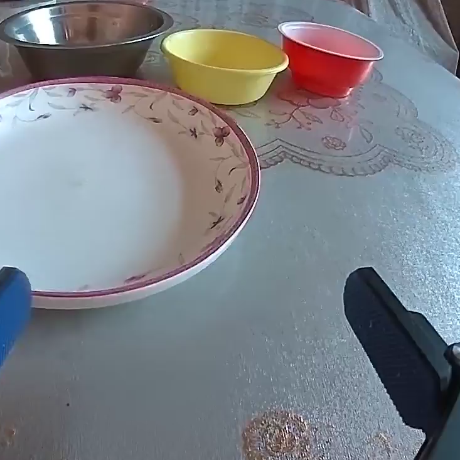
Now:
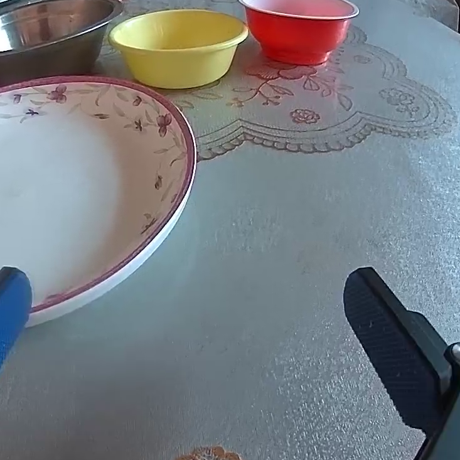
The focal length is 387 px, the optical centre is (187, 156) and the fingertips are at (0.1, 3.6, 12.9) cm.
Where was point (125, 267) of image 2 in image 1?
[207, 258]
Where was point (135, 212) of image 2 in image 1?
[200, 211]
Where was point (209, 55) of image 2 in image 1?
[253, 77]
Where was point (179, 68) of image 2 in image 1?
[224, 86]
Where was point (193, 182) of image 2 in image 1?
[259, 189]
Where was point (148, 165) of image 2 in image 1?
[206, 170]
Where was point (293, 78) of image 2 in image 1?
[321, 108]
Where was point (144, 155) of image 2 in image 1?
[201, 160]
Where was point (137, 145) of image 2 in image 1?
[193, 151]
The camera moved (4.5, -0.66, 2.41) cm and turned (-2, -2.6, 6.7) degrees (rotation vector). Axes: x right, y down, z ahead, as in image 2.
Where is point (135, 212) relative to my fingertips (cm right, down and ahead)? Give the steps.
Match in image 1: (200, 211)
Lens distortion: small
Without the rotation = (200, 211) rotated by (2, 2.6, -6.7) degrees = (223, 195)
Parallax in x = 223 - 135 = 88 px
Pixels from centre = 223 - 187 = 36 px
Depth = (focal length * move right - pixels from centre * move ahead) / parallax = (387 * 4.5 - 36 * 2.41) / 88 = (1741.5 - 86.76) / 88 = 1654.74 / 88 = 18.8 cm
Right of the camera = (x - centre x) * depth / focal length = (135 - 187) * 18.8 / 387 = -2.5 cm
Down from the camera = (y - centre y) * depth / focal length = (212 - 156) * 18.8 / 387 = 2.7 cm
Offset = (right, down, depth) - fingertips = (-2.5, 2.7, 18.8) - (0.1, 3.6, 12.9) = (-2.6, -0.9, 5.9) cm
Is that point where the fingertips would close? no
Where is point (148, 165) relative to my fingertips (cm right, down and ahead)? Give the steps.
Match in image 1: (206, 170)
Lens distortion: small
Without the rotation = (206, 170) rotated by (2, 2.6, -6.7) degrees = (224, 153)
Parallax in x = 224 - 148 = 76 px
Pixels from centre = 224 - 187 = 37 px
Depth = (focal length * move right - pixels from centre * move ahead) / parallax = (387 * 4.5 - 37 * 2.41) / 76 = (1741.5 - 89.17) / 76 = 1652.33 / 76 = 21.7 cm
Right of the camera = (x - centre x) * depth / focal length = (148 - 187) * 21.7 / 387 = -2.2 cm
Down from the camera = (y - centre y) * depth / focal length = (165 - 156) * 21.7 / 387 = 0.5 cm
Offset = (right, down, depth) - fingertips = (-2.2, 0.5, 21.7) - (0.1, 3.6, 12.9) = (-2.3, -3.1, 8.8) cm
Is that point where the fingertips would close? no
